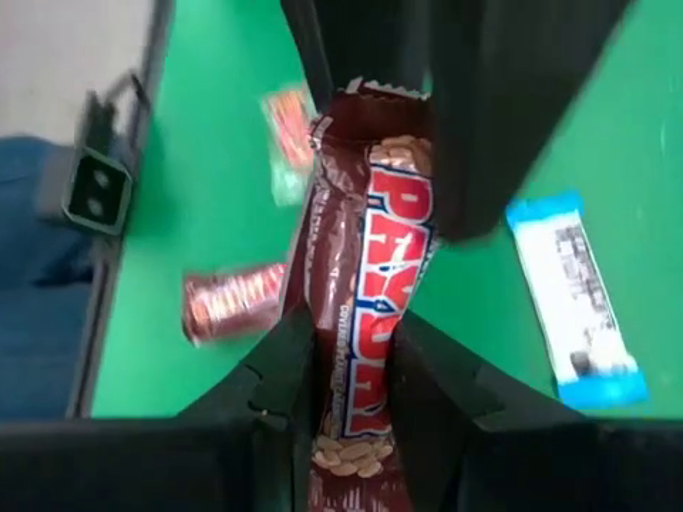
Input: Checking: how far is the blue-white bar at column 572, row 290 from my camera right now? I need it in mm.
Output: 219 millimetres
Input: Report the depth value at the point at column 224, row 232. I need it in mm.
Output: 277 millimetres
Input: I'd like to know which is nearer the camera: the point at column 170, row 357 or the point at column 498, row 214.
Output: the point at column 498, row 214
